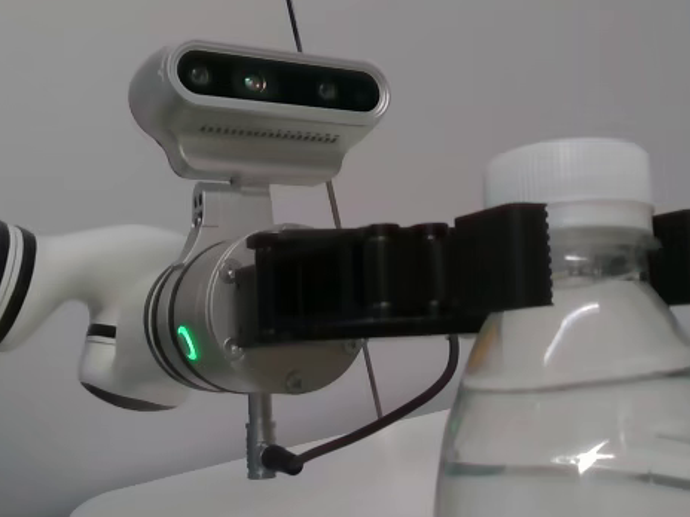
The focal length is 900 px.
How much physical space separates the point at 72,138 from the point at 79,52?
0.063 metres

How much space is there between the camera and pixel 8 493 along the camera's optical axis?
0.735 metres

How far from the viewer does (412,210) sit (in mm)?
725

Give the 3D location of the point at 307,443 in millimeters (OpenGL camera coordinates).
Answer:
(-32, -155, -753)

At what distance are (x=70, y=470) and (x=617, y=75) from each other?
542 millimetres

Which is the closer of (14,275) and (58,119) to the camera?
(14,275)

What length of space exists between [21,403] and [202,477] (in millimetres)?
155

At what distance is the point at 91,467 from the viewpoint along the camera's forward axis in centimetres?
74.0

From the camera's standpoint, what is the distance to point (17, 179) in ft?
2.232

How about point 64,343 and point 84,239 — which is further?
point 64,343

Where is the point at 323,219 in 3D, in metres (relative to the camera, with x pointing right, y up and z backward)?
(-0.017, 0.032, -0.719)

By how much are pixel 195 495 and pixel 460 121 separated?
0.357 meters

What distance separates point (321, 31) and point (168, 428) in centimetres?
34.1

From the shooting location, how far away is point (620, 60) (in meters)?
0.711

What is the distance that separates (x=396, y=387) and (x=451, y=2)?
0.319 m

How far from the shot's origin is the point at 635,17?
70.3 cm

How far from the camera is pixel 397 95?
2.296ft

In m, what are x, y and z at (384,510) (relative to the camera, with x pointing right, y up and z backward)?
(0.027, -0.174, -0.620)

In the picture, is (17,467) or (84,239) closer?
(84,239)

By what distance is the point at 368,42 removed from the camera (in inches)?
27.03

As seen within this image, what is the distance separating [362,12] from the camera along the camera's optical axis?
680mm
